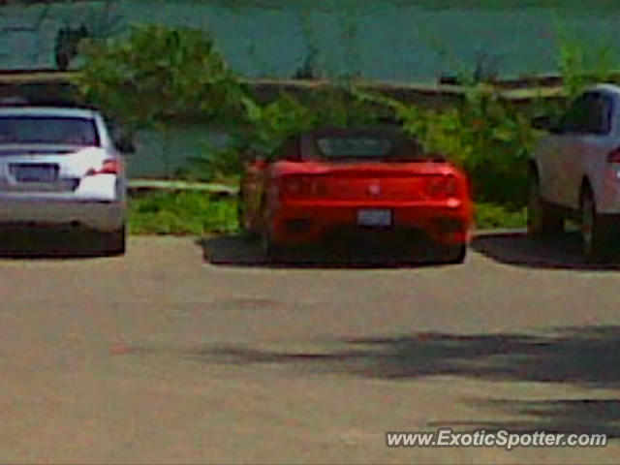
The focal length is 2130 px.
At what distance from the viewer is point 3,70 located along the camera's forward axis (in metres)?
28.7

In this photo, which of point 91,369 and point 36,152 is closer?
point 91,369

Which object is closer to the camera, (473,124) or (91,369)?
(91,369)

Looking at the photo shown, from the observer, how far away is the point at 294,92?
2770 centimetres

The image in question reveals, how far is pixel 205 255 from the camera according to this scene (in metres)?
20.6

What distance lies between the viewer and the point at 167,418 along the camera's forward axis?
1127cm

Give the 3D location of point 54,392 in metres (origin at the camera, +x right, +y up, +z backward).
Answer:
(-1.46, -0.92, -12.16)

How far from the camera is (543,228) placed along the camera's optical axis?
21.9 metres

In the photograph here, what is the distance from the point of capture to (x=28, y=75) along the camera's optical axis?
93.9ft

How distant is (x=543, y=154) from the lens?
21984mm

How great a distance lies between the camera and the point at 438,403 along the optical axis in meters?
11.9

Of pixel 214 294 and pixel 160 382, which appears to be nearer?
pixel 160 382

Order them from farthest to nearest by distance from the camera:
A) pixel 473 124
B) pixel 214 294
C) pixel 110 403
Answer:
pixel 473 124
pixel 214 294
pixel 110 403

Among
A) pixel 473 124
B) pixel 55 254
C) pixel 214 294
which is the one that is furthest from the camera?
pixel 473 124

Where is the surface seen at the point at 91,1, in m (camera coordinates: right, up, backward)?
(-2.94, 3.11, -28.67)

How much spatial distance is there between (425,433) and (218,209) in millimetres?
13194

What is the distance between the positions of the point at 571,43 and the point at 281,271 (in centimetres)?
927

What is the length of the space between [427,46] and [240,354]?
15.5 m

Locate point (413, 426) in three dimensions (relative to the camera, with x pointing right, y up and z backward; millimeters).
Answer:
(537, -1011, -11078)

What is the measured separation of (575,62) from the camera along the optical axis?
25.8m

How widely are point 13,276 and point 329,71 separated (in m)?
10.5

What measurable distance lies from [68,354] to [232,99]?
518 inches

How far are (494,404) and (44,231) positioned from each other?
10736 mm
